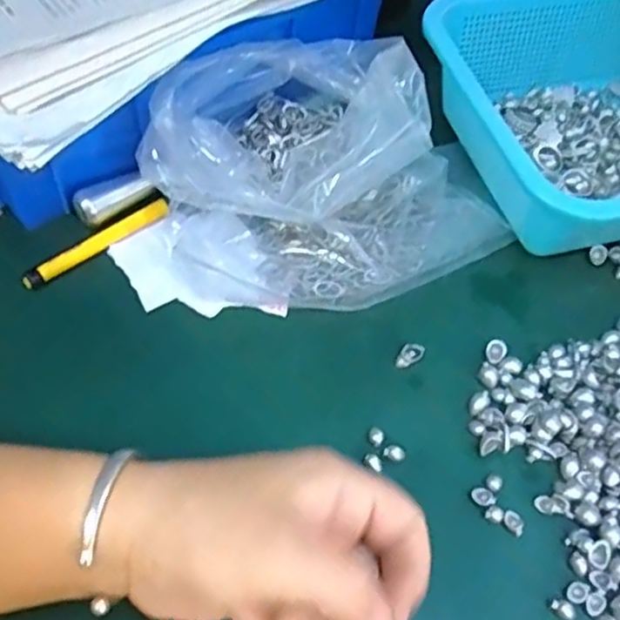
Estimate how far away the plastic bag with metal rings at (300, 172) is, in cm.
37.1
